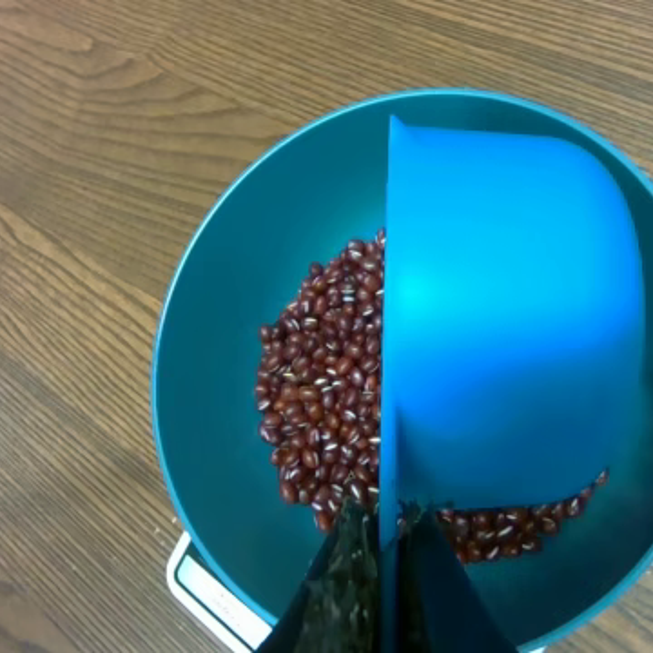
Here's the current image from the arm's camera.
Operator: Figure out the length of the small blue scoop at x=512, y=305. I need it in inches. Leave out the unit.
Robot: 2.7
Operator: What's the depth to the small blue scoop at x=512, y=305, in inches? Leave out the unit.
Robot: 3.5
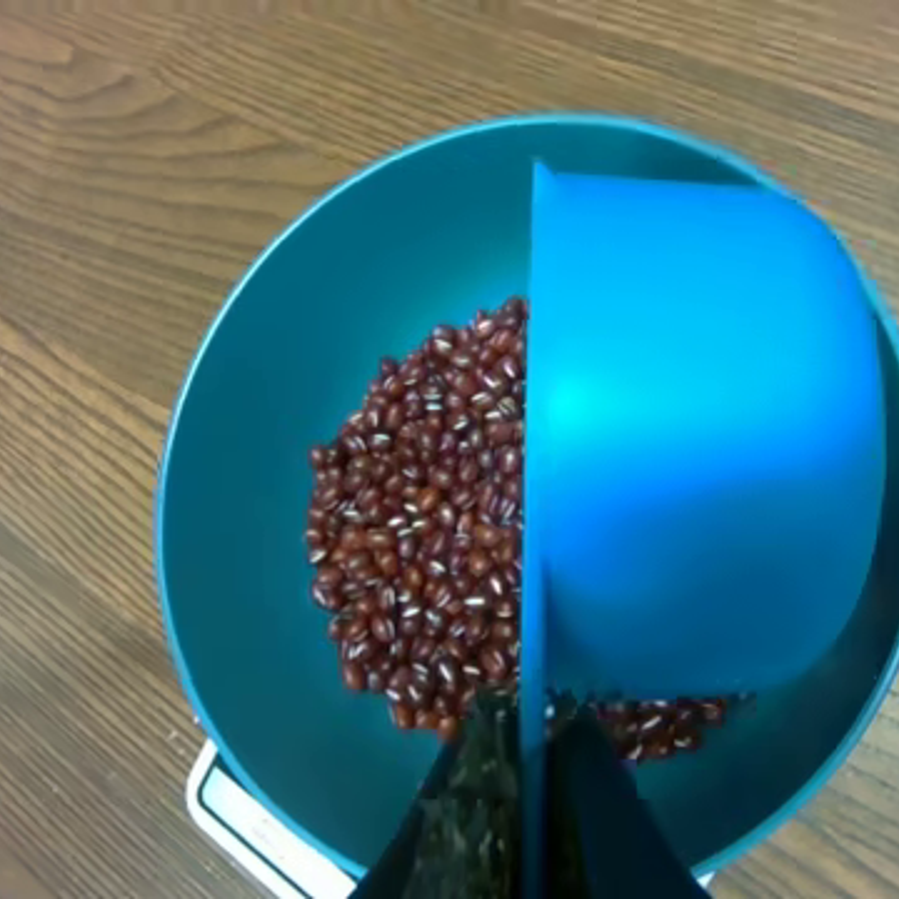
Operator: What's the depth to the small blue scoop at x=702, y=408, in inches? Leave out the unit.
Robot: 4.0
